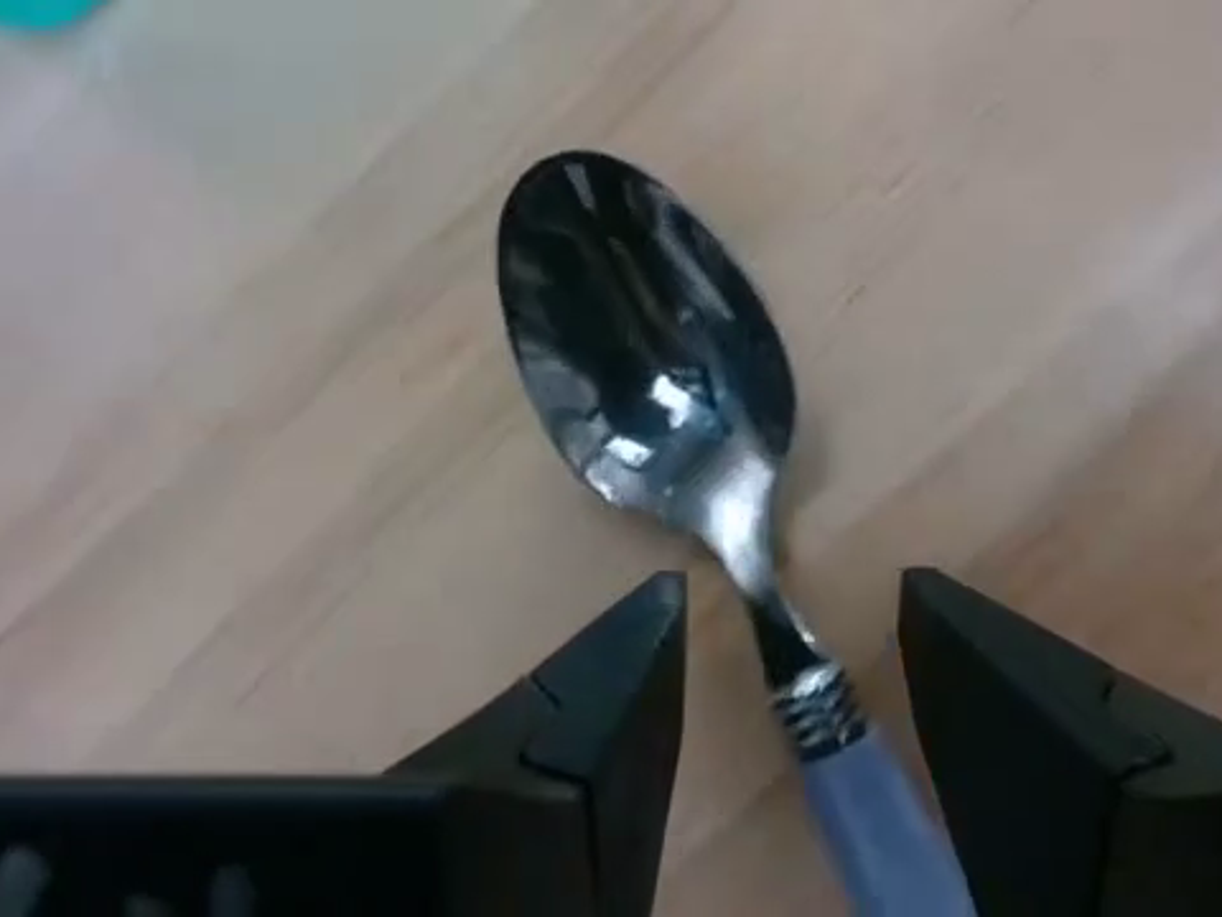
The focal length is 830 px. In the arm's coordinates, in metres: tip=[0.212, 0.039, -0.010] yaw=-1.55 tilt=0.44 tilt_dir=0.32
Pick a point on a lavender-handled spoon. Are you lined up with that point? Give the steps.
Lavender-handled spoon: at (670, 436)
Where the gripper would land: (804, 610)
Offset right in the image: about -0.018 m
Offset up in the image: about 0.023 m
Image right, in the arm's axes = (cos(yaw), sin(yaw)) = (cos(-1.55), sin(-1.55)) = (0.021, -1.000)
Image up, in the arm's axes = (-sin(yaw), cos(yaw)) = (1.000, 0.021)
Move = offset right * image right + offset up * image up = -0.018 * (0.021, -1.000) + 0.023 * (1.000, 0.021) = (0.023, 0.018) m
Goal = tip + move = (0.212, 0.039) + (0.023, 0.018) = (0.235, 0.057) m
Distance to move = sqrt(0.023^2 + 0.018^2) = 0.029 m
Lined up (within 0.02 m)? 0.029 >= 0.02, so no
